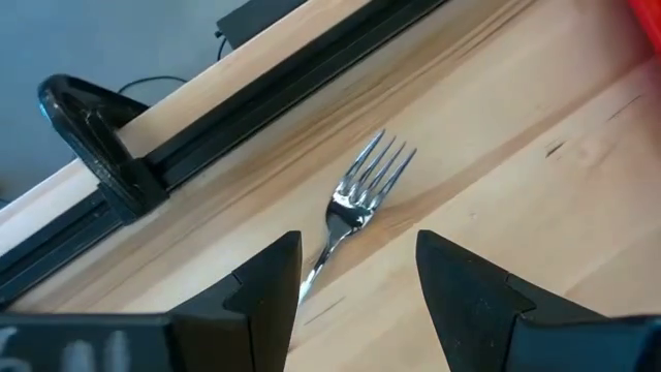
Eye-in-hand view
1. Which way should the end effector shift to line up with the black frame rail at (x=259, y=98), left or right?
Left.
2. how far do the fingers have to go forward to get to the black frame rail at (x=259, y=98)
8.8 cm.
3. How much up or down, in end-effector terms, separates the jaws' aim from the black frame rail at (x=259, y=98)?
4.0 cm up.
